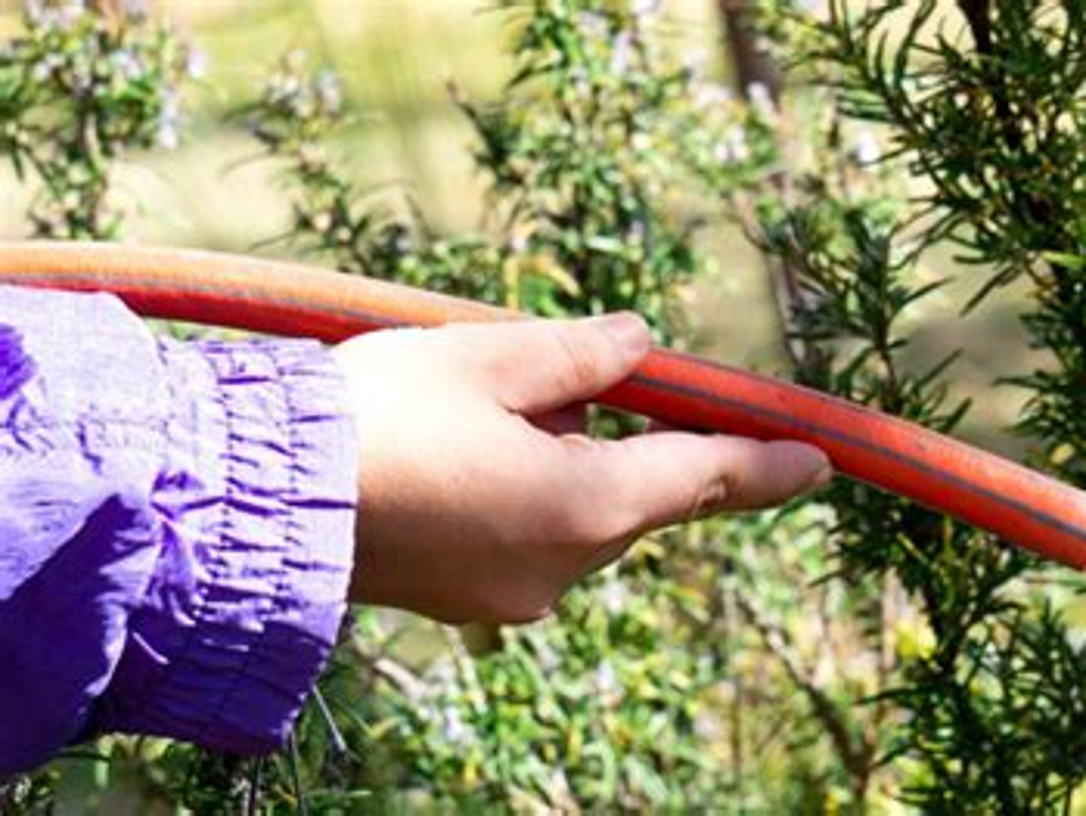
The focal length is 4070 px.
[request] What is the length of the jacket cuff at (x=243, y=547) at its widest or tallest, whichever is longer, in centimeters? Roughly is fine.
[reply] Measured along its longest side, the jacket cuff at (x=243, y=547) is about 10 centimeters.
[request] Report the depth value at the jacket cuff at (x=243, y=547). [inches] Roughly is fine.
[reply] From the lens, the jacket cuff at (x=243, y=547) is about 41 inches away.
